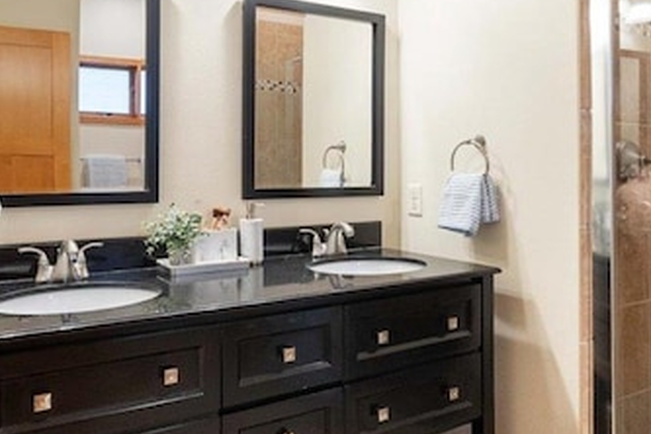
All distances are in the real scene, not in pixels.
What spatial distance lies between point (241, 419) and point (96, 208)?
780mm

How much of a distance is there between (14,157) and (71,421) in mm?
802

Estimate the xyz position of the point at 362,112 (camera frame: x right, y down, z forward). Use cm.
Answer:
(14, -41, 234)

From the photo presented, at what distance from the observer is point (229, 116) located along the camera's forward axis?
2.02m

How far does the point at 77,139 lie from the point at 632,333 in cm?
192

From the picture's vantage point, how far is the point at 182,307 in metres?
1.38

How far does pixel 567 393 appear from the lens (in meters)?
1.91

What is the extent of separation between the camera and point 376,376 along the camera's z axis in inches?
67.2

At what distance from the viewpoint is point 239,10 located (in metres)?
2.01

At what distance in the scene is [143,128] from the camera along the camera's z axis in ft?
6.05

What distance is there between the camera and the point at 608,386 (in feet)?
6.13

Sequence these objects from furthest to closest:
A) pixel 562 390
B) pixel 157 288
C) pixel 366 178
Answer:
1. pixel 366 178
2. pixel 562 390
3. pixel 157 288

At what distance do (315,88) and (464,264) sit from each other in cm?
82

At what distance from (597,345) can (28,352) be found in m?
1.54

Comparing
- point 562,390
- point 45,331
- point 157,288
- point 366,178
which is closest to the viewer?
point 45,331

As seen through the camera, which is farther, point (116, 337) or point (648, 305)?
point (648, 305)

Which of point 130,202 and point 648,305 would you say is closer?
point 130,202

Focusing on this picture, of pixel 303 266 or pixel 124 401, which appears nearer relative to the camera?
pixel 124 401

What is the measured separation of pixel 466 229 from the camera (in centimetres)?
200

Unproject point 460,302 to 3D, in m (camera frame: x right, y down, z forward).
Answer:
(0.40, 0.25, 1.89)

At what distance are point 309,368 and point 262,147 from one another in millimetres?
834

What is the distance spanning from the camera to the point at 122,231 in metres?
1.84

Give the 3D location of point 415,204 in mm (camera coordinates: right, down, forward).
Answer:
(342, -55, 2382)
